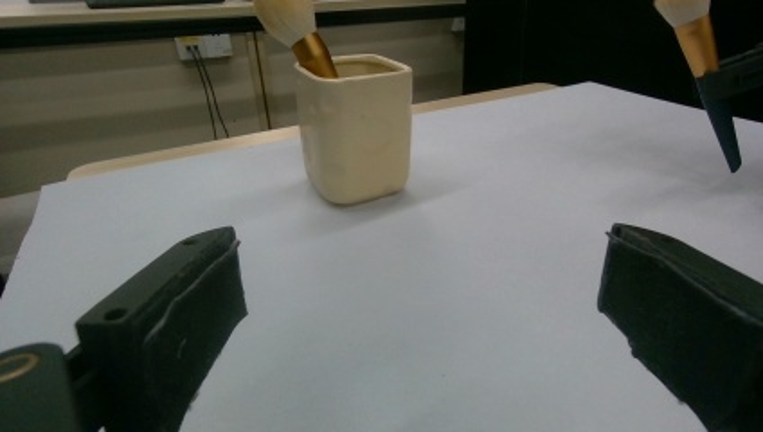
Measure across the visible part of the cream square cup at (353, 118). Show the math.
Real size: about 13.4 cm
Edges: (353, 56), (353, 202)
Size in the image = 202 - 56 = 146 px
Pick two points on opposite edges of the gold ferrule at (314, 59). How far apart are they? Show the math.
Real size: about 2.3 cm
Edges: (302, 65), (328, 53)
Size in the image = sqrt((328 - 302)^2 + (65 - 53)^2) = 29 px
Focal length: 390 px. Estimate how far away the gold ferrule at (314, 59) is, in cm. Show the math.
Distance from the camera = focal length * real size / size in the image = 390 * 2.3 / 29 = 30.9 cm
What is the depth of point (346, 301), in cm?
24.7
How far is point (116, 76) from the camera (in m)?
1.209
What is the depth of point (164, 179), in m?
0.392
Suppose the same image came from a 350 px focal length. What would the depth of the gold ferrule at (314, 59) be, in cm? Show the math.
Distance from the camera = focal length * real size / size in the image = 350 * 2.3 / 29 = 27.8 cm
